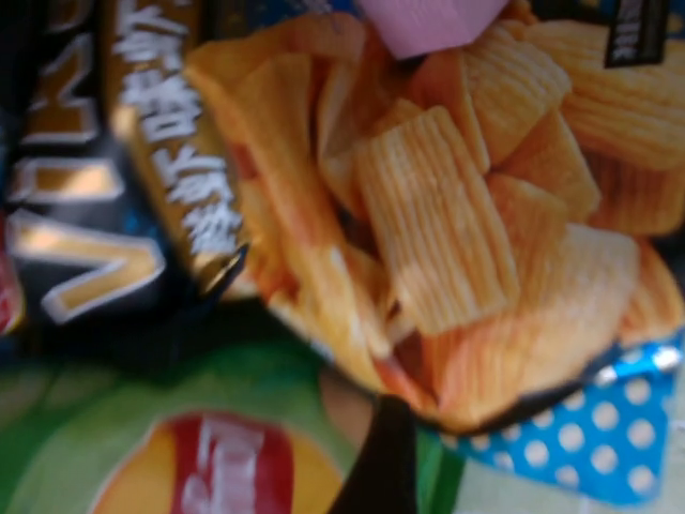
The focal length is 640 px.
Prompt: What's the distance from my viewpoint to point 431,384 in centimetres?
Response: It's about 16.7 cm away.

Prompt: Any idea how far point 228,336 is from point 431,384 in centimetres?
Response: Close to 6.2 cm.

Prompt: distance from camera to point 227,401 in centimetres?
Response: Its depth is about 17.2 cm.

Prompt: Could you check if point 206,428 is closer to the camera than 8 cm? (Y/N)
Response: N.

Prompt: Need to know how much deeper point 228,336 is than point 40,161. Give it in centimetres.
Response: 2.8 cm behind.

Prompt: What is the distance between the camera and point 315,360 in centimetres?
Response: 18.8 cm, roughly.

